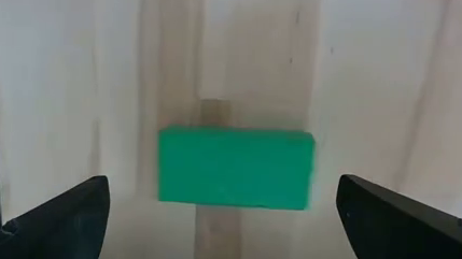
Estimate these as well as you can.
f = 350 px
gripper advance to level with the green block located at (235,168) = 3 centimetres.
